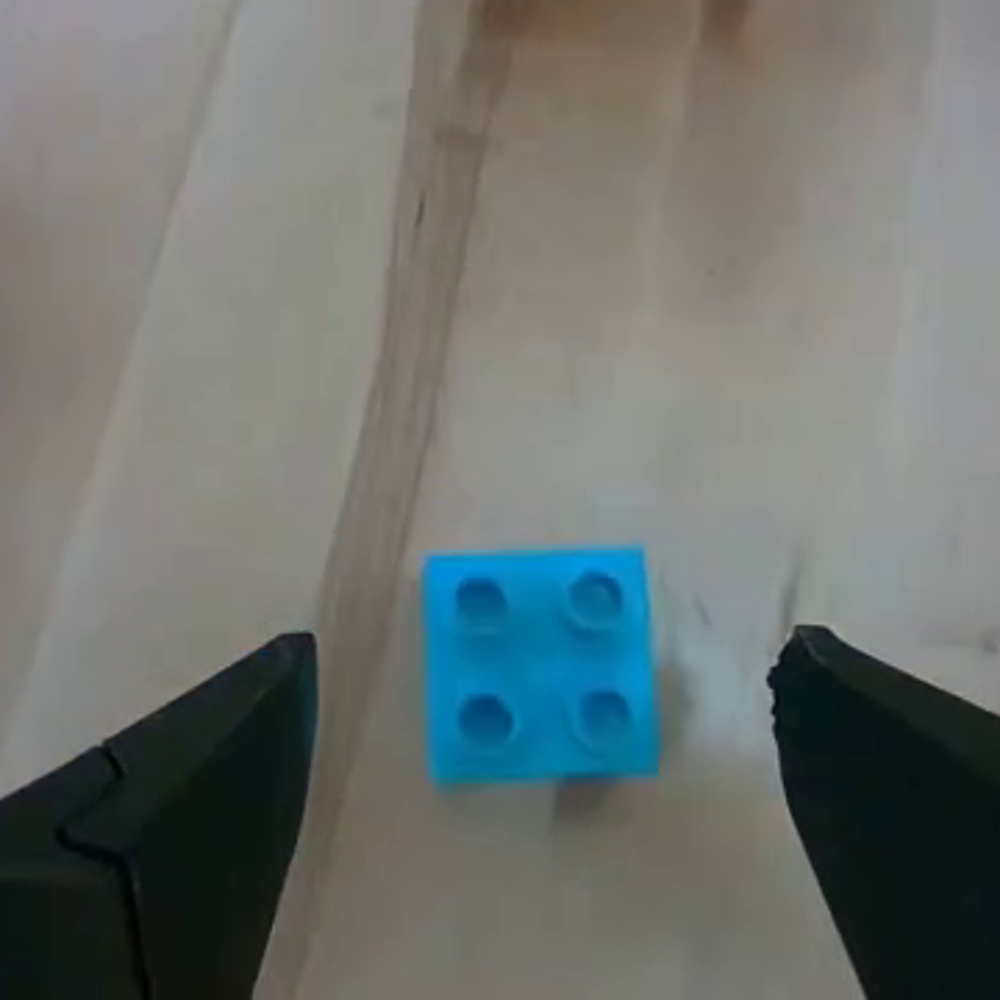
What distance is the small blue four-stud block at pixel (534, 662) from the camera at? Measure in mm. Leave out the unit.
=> 126
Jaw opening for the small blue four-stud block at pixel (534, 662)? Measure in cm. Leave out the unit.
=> 3.2
